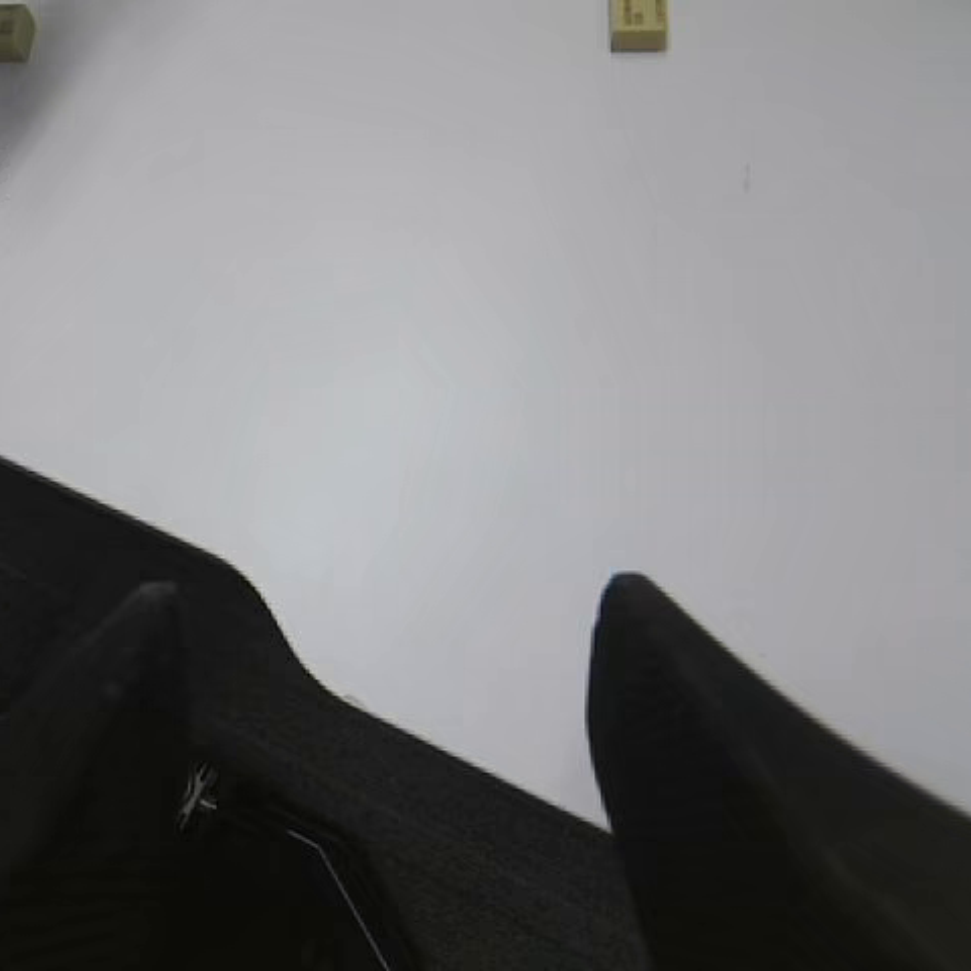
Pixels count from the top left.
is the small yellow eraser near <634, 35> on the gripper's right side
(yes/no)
Yes
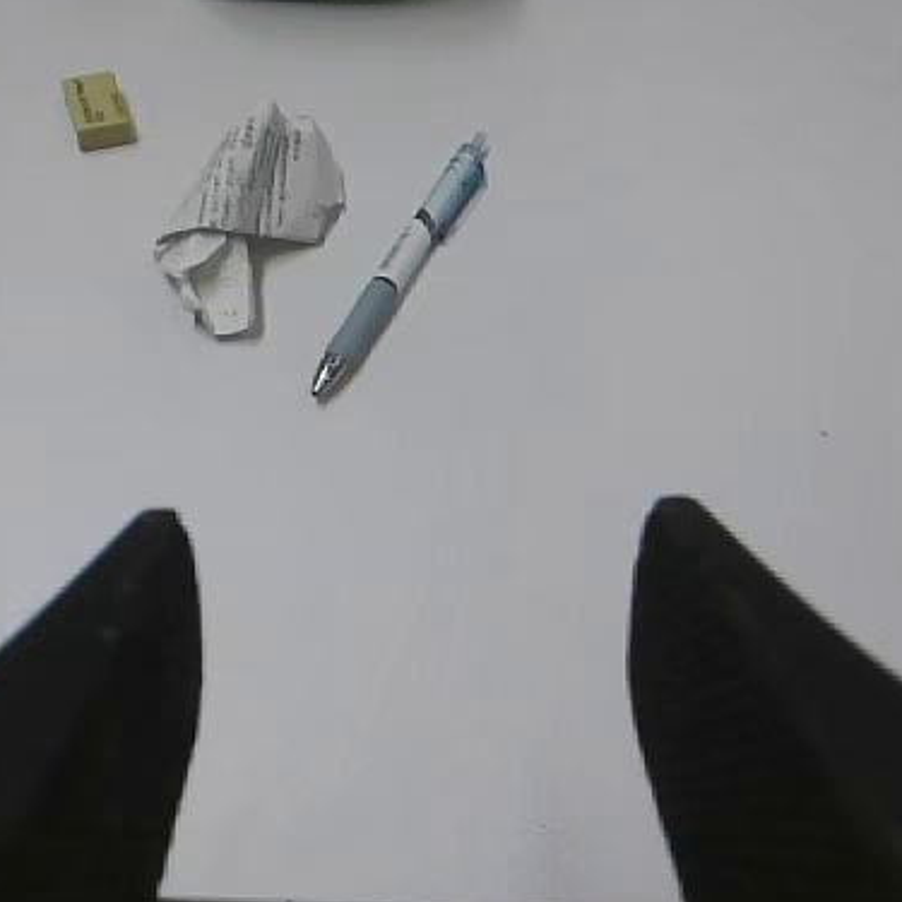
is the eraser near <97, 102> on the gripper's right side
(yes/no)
No
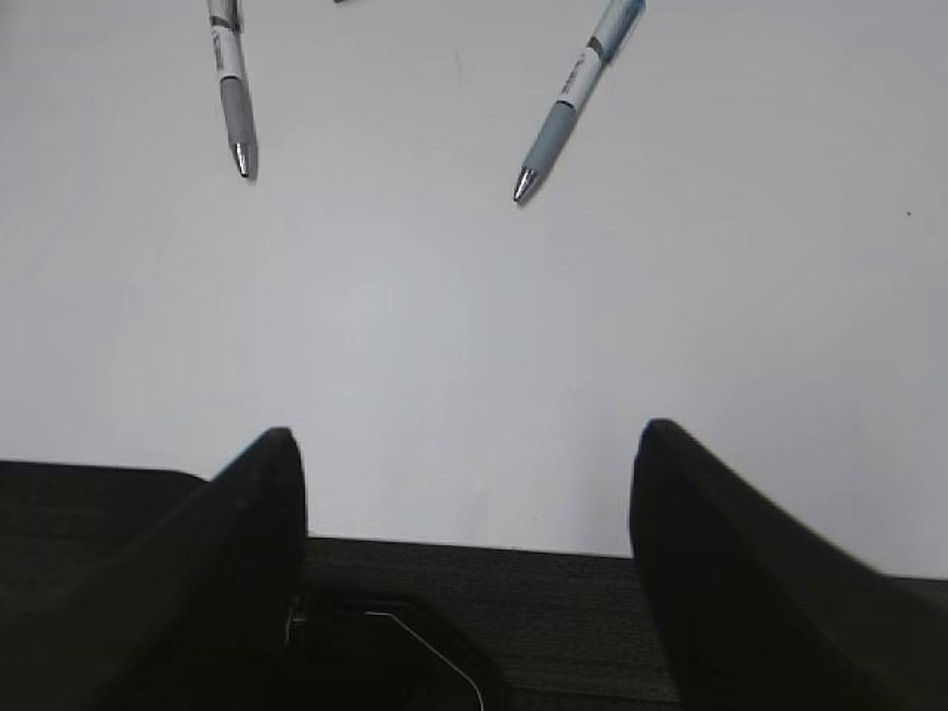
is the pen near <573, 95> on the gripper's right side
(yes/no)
Yes
